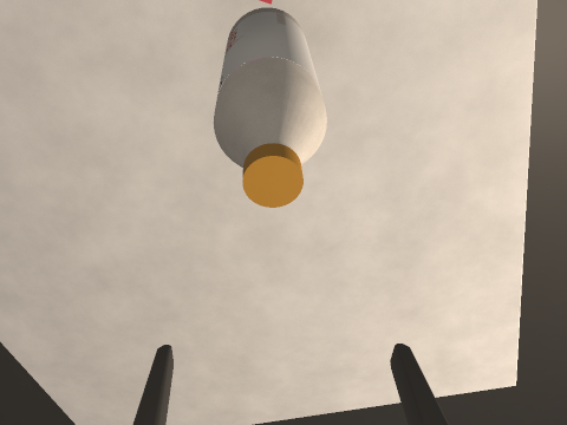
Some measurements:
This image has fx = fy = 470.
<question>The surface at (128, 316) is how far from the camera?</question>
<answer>It's roughly 59.5 centimeters from the lens.</answer>
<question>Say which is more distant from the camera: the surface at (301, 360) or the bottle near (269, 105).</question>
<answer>It's the surface at (301, 360).</answer>
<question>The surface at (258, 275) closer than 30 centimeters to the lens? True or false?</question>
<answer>False</answer>
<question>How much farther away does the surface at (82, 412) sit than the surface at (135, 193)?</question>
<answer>The surface at (82, 412) is farther by 23.0 centimeters.</answer>
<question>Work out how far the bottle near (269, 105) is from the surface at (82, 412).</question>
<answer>Best guess: 66.7 centimeters.</answer>
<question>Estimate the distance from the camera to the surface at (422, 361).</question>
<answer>66.8 centimeters or so.</answer>
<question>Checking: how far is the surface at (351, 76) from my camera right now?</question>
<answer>About 42.6 centimeters.</answer>
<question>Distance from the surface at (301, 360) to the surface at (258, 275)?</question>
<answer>I get 17.1 centimeters.</answer>
